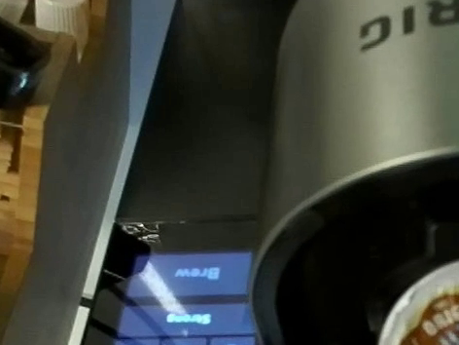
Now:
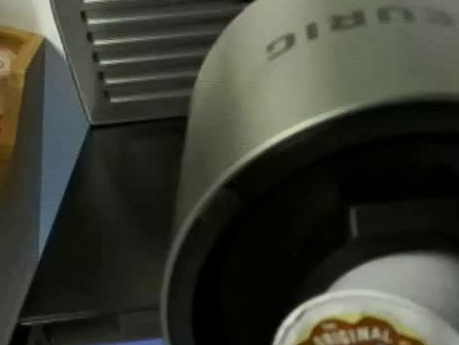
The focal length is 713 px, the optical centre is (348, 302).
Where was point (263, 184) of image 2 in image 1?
[347, 209]
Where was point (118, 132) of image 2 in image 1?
[208, 0]
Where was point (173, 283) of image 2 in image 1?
[259, 276]
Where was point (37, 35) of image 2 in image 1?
out of view
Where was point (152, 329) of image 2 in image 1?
[237, 242]
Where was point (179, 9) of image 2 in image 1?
out of view
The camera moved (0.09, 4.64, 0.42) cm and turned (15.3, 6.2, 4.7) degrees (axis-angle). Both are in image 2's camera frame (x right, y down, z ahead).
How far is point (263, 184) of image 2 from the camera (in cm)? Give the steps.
Match in image 1: (347, 209)
Lens distortion: small
With the camera's turn undone = (347, 209) rotated by (-15.3, -6.2, -4.7) degrees = (269, 404)
Shift in y = 404 - 184 = 220 px
Pixels from centre = 404 - 302 = 102 px
Depth = (focal length · move down - pixels from centre · move ahead) / shift = (713 · 4.64 - 102 · 0.42) / 220 = (3308.32 - 42.84) / 220 = 3265.48 / 220 = 14.8 cm
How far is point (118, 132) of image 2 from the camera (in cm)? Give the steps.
Match in image 1: (208, 0)
Lens distortion: small
With the camera's turn undone = (208, 0) rotated by (-15.3, -6.2, -4.7) degrees = (123, 216)
Shift in y = 216 - 132 = 84 px
Pixels from centre = 216 - 302 = -86 px
Depth = (focal length · move down - pixels from centre · move ahead) / shift = (713 · 4.64 - (-86) · 0.42) / 84 = (3308.32 - (-36.12)) / 84 = 3344.44 / 84 = 39.8 cm
